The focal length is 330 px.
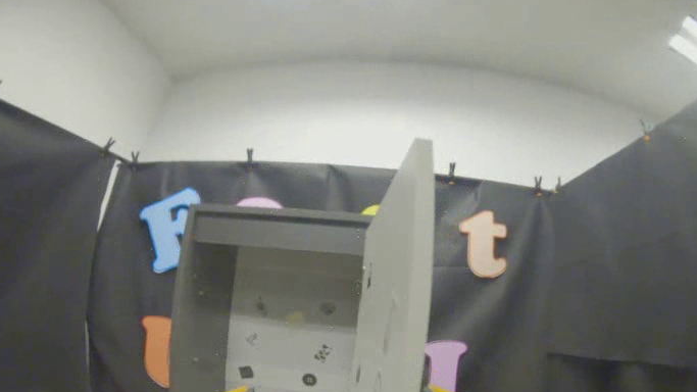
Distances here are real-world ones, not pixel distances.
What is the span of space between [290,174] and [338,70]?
47.51 inches

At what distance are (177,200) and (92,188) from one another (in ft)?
1.313

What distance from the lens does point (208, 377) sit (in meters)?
0.603

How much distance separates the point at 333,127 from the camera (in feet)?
5.795

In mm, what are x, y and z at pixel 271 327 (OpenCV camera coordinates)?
(-198, 377, 775)

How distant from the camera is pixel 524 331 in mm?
840

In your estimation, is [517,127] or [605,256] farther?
[517,127]

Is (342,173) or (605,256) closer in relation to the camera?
(605,256)

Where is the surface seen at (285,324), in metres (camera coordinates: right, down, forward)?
(-0.162, 0.368, 0.779)

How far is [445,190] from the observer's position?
1.074 metres

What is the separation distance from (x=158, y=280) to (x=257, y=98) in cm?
140.2

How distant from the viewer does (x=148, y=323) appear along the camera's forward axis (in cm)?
93.1

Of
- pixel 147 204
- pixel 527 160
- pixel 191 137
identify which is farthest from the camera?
pixel 191 137

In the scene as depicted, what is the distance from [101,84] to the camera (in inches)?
60.52

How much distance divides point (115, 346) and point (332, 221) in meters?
1.046

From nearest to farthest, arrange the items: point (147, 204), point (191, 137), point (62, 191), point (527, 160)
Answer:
point (62, 191) < point (147, 204) < point (527, 160) < point (191, 137)

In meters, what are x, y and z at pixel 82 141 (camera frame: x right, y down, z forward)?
(-1.053, -0.341, 1.032)

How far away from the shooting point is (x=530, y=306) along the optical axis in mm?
874

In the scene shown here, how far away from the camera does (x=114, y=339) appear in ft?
2.920

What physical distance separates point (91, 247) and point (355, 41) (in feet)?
6.361

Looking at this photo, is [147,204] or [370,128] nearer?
[147,204]

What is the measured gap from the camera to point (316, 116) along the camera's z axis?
5.962 ft

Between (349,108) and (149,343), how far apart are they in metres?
1.606
